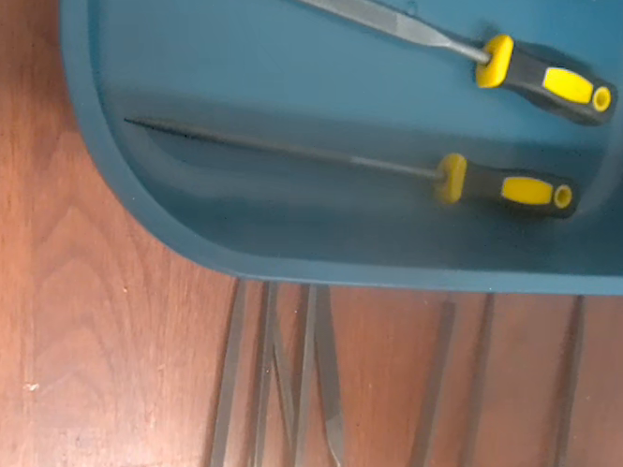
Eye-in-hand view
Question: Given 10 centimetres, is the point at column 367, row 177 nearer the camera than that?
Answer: no

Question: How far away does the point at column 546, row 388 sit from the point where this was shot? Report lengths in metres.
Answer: about 0.290 metres

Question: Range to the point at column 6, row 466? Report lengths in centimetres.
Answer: about 19.2 centimetres

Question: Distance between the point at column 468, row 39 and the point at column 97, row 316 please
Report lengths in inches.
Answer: about 6.5 inches

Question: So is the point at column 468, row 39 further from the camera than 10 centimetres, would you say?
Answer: yes

